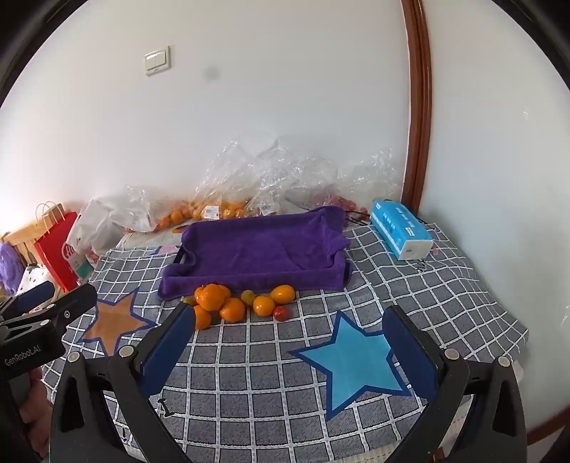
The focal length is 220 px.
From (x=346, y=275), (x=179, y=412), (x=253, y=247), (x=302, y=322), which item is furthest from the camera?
(x=253, y=247)

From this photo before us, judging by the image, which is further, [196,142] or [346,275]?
[196,142]

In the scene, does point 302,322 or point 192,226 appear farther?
point 192,226

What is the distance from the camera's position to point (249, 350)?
0.907 ft

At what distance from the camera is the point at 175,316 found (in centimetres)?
8.7

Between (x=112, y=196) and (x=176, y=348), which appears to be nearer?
(x=176, y=348)

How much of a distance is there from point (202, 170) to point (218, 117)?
0.171m

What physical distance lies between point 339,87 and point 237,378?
2.335 ft

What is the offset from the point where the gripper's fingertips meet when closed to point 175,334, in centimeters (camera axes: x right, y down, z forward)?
(-5.2, 0.4, -4.7)

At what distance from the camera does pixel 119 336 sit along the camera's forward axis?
27.3cm

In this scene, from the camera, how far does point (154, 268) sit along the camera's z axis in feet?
1.399

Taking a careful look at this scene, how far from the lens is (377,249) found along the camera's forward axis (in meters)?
0.439

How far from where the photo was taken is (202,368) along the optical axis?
248mm

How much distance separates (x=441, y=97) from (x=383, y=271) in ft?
1.820

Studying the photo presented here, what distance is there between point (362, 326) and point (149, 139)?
0.750m

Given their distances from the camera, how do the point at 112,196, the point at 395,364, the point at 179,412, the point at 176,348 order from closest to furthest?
the point at 176,348, the point at 179,412, the point at 395,364, the point at 112,196

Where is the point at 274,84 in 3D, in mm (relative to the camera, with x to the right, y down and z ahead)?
(-42, -439, 495)

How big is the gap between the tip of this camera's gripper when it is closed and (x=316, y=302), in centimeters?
23.3

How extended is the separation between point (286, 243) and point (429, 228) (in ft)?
1.352

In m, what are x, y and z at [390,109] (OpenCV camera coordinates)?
(0.316, -0.417, 0.541)

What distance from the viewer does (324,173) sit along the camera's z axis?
468 mm

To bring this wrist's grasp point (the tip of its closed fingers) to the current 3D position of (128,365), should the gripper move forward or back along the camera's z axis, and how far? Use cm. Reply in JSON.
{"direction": "back", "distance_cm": 7.6}

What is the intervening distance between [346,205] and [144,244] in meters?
0.563

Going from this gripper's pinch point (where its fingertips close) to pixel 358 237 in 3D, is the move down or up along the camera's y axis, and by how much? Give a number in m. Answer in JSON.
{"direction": "up", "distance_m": 0.049}

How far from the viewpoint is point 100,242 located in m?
0.532

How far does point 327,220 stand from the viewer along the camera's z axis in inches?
20.28

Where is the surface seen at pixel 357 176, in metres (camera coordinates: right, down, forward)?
(0.197, -0.193, 0.596)
